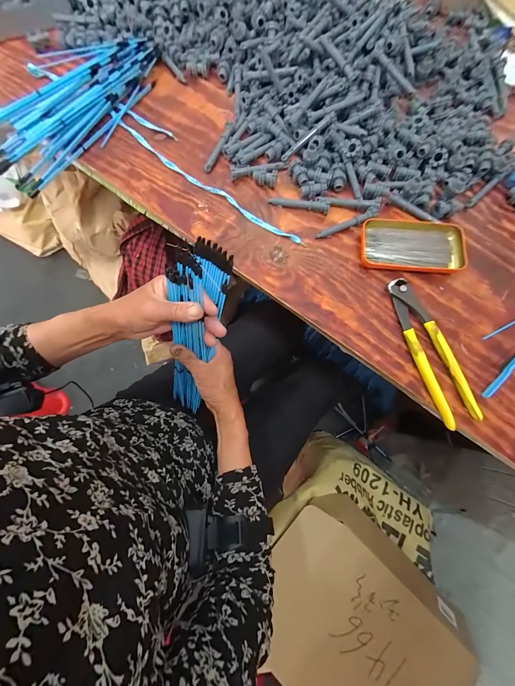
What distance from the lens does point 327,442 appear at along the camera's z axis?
916mm

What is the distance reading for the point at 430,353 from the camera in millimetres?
373

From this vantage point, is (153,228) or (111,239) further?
(111,239)

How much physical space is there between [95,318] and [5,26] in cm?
71.1

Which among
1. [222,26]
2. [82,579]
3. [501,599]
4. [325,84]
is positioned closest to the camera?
[82,579]

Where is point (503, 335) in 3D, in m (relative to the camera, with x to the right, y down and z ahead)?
(0.342, -0.010, 0.380)

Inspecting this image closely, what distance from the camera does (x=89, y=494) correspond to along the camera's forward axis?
215 millimetres

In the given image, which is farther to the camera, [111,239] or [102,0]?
[111,239]

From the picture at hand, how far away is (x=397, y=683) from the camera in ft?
1.636

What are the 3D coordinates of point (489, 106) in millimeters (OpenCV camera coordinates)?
(414, -422, 487)

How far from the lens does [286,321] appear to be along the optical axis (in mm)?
730

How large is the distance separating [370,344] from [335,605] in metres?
0.514

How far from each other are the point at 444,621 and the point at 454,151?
0.852 metres

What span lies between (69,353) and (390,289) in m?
0.441

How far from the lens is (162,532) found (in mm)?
255

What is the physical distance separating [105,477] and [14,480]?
0.073 meters

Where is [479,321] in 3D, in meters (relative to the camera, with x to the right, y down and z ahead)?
(0.315, -0.031, 0.387)

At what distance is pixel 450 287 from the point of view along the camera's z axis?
403 mm

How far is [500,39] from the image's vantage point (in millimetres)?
540

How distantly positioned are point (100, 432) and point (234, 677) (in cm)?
24.5

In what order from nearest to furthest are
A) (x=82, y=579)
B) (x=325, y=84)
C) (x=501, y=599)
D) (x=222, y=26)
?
(x=82, y=579)
(x=325, y=84)
(x=222, y=26)
(x=501, y=599)

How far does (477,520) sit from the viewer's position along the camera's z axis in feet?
2.461

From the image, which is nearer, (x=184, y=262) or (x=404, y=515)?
(x=184, y=262)
